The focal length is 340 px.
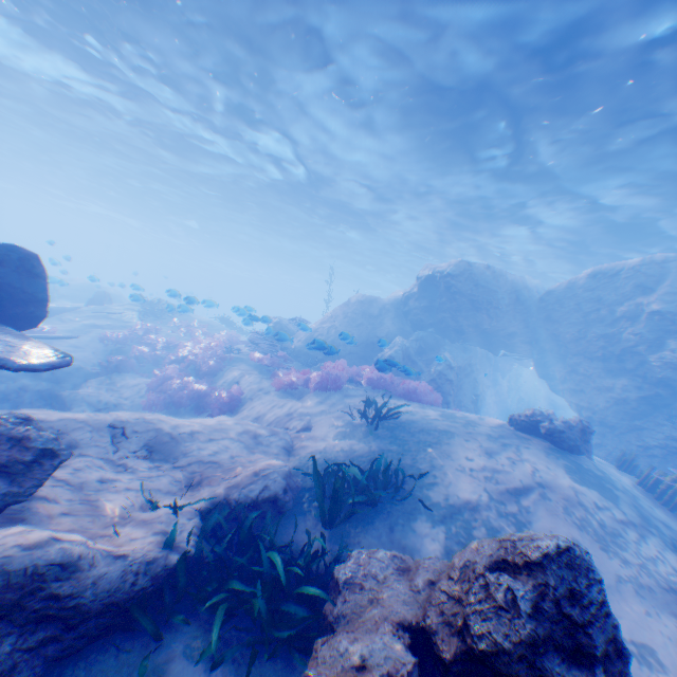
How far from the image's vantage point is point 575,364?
15.4m

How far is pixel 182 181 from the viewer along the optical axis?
27.1 metres

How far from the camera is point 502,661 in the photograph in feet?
7.53

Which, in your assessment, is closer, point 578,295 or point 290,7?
point 290,7

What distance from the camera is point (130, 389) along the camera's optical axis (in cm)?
1377

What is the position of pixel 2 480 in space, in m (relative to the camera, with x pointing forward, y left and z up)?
(3.78, 3.75, -1.59)

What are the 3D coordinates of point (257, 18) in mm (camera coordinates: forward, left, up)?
(10805, 2583, 10214)

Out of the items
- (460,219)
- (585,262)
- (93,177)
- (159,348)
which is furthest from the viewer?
(93,177)

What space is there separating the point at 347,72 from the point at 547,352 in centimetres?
1534

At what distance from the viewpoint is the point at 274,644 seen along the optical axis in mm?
3334

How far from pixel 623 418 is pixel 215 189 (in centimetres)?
2927

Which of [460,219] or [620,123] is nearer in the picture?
[620,123]

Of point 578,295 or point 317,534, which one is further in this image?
point 578,295

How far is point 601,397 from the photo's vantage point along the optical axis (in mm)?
13859

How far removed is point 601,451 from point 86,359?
22615 mm

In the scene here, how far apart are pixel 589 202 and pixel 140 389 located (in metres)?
21.7

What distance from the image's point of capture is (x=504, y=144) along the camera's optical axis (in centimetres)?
1359

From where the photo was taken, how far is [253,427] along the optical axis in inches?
323

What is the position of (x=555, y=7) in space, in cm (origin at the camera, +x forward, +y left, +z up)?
(838, -538, 819)

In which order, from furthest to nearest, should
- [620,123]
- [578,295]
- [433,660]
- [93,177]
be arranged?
[93,177], [578,295], [620,123], [433,660]

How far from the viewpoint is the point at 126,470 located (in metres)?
5.71

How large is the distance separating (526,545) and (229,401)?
35.5 ft

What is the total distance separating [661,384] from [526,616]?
14402 millimetres
